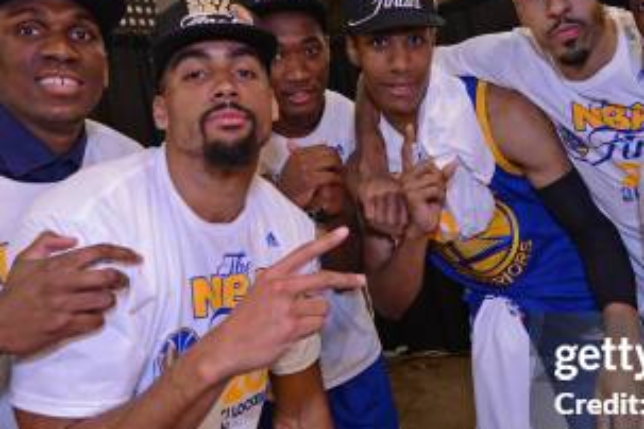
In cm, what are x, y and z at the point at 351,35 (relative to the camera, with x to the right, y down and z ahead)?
(10, -55, 204)

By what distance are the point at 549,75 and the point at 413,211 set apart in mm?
662

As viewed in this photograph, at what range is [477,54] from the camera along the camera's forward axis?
2.22 meters

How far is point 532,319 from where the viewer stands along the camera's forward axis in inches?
74.8

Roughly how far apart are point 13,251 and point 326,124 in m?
1.36

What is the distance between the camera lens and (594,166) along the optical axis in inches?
73.9

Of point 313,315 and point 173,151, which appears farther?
point 173,151

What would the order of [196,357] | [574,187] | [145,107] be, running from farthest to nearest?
1. [145,107]
2. [574,187]
3. [196,357]

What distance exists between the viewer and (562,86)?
1890mm

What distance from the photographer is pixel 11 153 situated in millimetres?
1652

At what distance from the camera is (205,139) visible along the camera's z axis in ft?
4.86

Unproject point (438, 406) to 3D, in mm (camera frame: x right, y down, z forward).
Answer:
(856, 1397, 4604)

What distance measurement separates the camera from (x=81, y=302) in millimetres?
1197

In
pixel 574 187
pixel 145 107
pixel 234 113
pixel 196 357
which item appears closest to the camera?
pixel 196 357

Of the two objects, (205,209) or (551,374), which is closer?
(205,209)

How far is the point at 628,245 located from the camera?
1.92 metres

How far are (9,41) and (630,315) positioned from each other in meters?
1.74

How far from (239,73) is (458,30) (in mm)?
3785

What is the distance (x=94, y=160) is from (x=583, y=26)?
1393mm

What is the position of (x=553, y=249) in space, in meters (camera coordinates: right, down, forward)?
(0.71, 0.11, 1.90)

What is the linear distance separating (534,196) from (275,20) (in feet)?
3.65

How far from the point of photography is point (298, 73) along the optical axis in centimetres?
237

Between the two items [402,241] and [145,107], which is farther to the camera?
[145,107]
